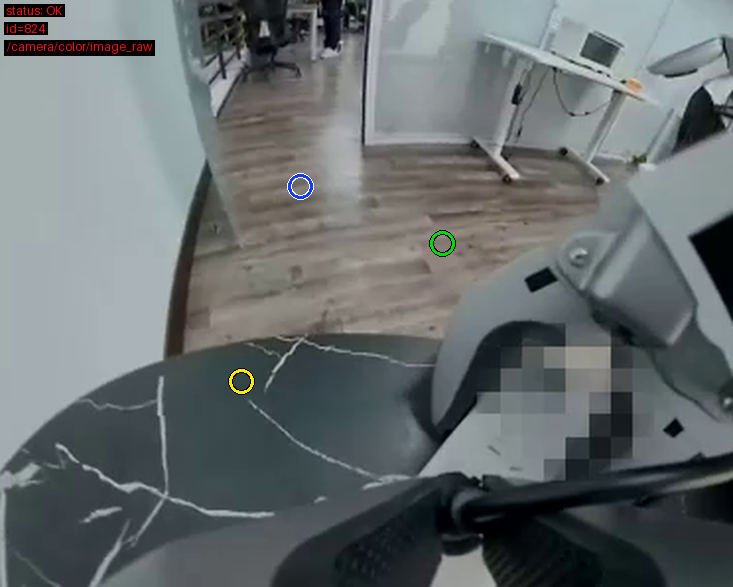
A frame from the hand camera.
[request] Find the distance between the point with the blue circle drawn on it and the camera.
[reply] 1.62 metres.
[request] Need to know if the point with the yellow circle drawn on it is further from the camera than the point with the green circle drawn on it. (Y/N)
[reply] N.
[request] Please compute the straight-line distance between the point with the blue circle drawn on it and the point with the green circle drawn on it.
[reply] 0.82 metres.
